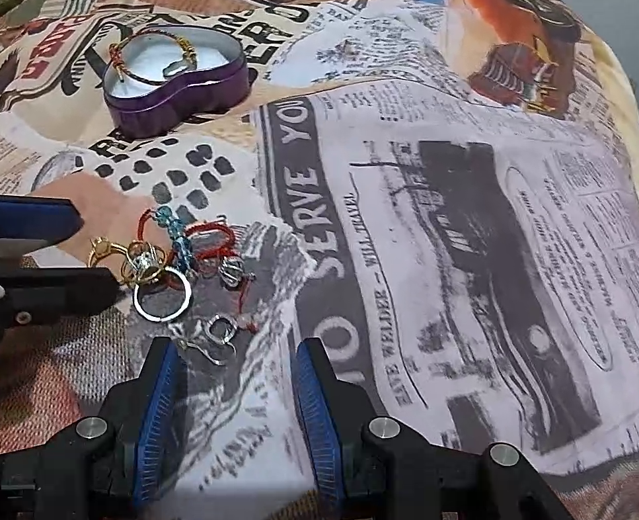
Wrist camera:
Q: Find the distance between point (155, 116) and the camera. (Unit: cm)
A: Its depth is about 23.4 cm.
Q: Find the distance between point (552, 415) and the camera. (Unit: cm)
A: Its depth is about 13.7 cm.
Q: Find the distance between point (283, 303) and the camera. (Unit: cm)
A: Its depth is about 14.3 cm.
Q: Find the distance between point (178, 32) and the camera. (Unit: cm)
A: Its depth is about 26.4 cm.
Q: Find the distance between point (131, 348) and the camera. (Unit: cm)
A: Its depth is about 12.0 cm.
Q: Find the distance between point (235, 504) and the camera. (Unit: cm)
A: Its depth is about 8.4 cm.
